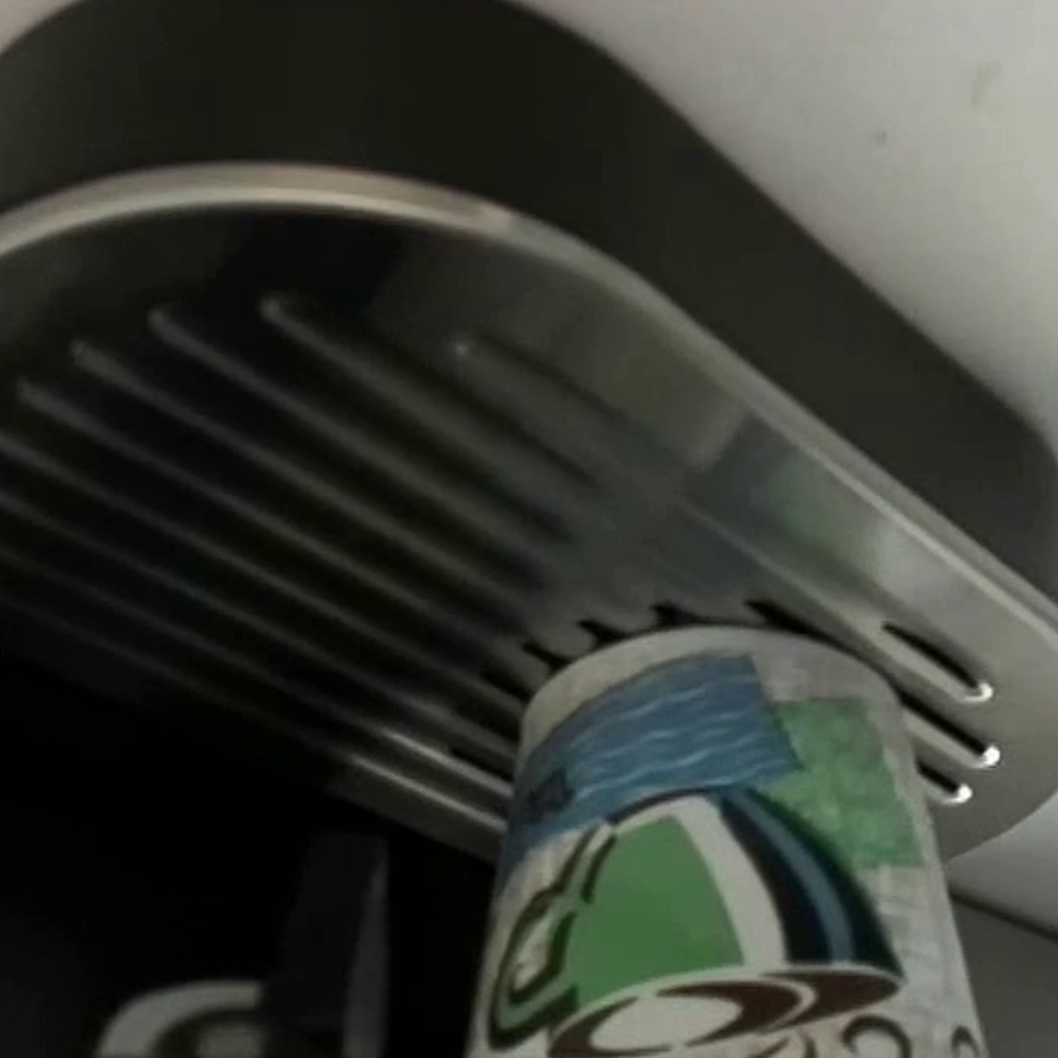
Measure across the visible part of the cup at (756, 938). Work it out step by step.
Actual size ≈ 6.2 cm
Edge pixels: (486, 933), (960, 942)
Size in the image = sqrt((960 - 486)^2 + (942 - 933)^2) = 474 px
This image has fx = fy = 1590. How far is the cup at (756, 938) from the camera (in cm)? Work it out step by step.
Distance from the camera = focal length * actual size / size in the image = 1590 * 6.2 / 474 = 20.8 cm
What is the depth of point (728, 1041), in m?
0.191
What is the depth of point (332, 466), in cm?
19.9
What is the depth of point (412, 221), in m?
0.166
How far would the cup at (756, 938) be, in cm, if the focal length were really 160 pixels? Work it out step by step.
Distance from the camera = focal length * actual size / size in the image = 160 * 6.2 / 474 = 2.1 cm
